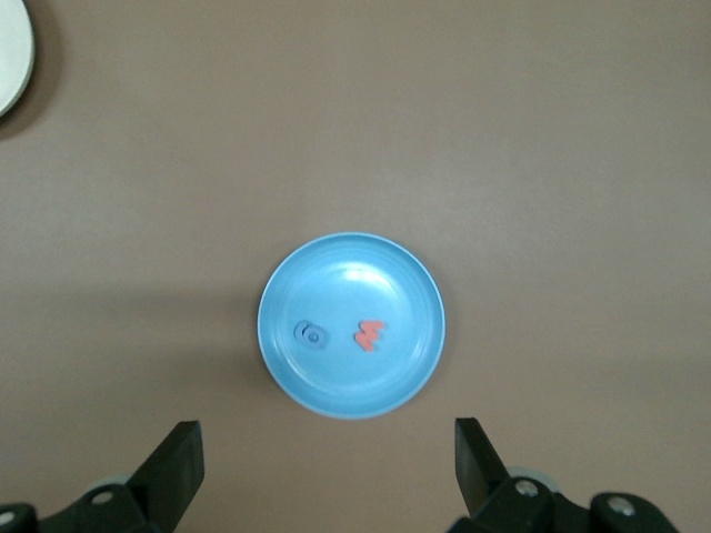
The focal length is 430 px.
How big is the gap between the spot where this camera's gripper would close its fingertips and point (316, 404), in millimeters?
310

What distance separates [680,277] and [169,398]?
58.8cm

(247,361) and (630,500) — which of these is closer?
(630,500)

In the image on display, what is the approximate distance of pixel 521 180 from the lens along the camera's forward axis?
1.553 ft

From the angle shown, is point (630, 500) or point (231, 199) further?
point (231, 199)

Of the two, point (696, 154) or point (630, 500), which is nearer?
point (630, 500)

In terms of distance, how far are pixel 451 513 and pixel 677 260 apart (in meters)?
0.382

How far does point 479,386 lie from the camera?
1.576 feet

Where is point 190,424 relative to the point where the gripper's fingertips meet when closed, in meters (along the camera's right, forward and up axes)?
(-0.045, -0.020, 0.007)

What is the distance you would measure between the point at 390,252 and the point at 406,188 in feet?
0.246

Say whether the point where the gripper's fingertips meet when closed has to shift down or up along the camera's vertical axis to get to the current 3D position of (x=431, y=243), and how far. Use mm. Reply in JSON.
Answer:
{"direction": "up", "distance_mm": 87}

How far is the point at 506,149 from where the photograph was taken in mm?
472

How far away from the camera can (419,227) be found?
47.4 cm

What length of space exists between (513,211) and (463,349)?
0.533 feet

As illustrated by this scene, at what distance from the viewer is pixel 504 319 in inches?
18.82

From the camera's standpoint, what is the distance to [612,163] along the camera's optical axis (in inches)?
18.64

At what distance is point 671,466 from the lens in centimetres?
48.5

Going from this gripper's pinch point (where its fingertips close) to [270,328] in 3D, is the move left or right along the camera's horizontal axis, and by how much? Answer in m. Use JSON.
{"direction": "left", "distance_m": 0.083}

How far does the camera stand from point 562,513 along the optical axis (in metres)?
0.100

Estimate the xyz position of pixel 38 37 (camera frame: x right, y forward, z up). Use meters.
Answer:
(-0.347, 0.463, 0.251)

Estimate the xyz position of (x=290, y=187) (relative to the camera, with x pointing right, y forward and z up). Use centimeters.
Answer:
(-7.4, 47.1, 8.9)

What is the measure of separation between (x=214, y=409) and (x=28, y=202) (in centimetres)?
30.7

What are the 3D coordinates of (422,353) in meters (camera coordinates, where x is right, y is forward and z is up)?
(0.070, 0.463, -0.092)

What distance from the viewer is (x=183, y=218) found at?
1.546ft

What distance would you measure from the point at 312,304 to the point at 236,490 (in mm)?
229
